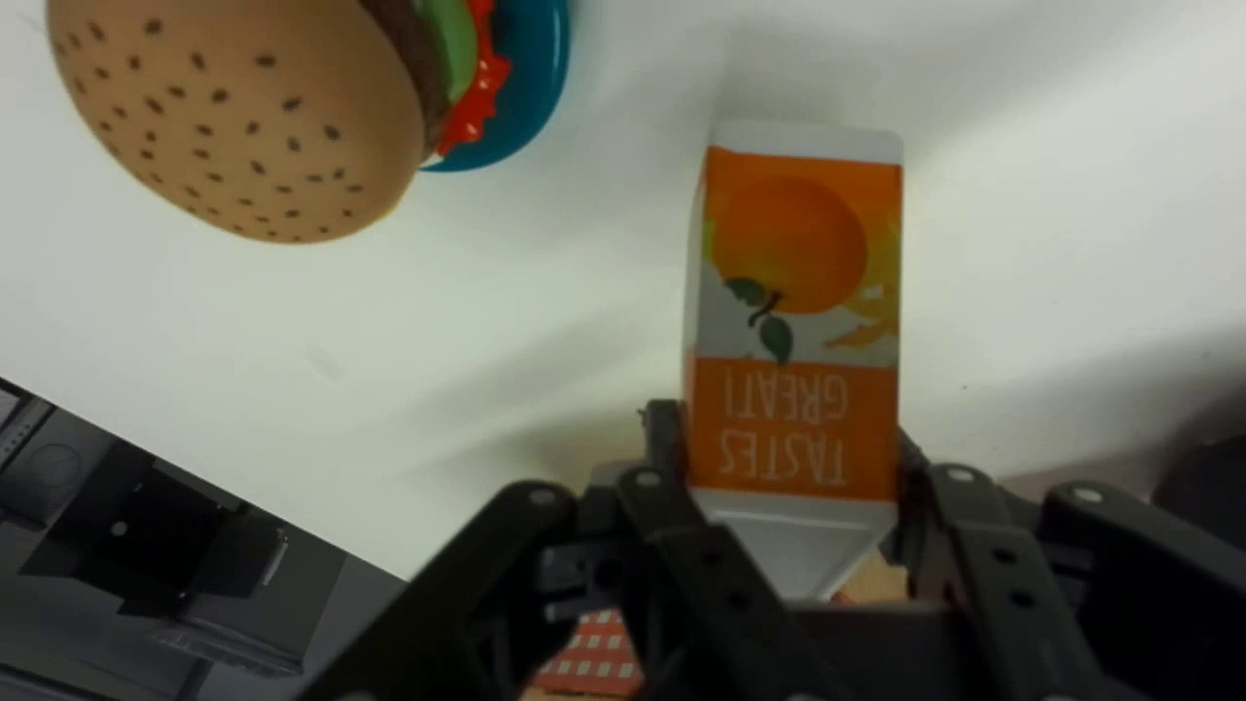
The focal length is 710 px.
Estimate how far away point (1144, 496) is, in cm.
25.2
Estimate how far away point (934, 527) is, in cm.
11.4
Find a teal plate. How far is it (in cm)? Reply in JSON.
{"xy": [541, 88], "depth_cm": 16.7}
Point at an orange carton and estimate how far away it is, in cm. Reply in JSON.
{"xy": [799, 291], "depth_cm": 14.1}
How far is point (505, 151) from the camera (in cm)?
18.3
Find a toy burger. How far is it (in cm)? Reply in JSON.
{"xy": [252, 116], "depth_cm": 11.8}
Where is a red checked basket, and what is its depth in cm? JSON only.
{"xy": [595, 652], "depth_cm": 26.0}
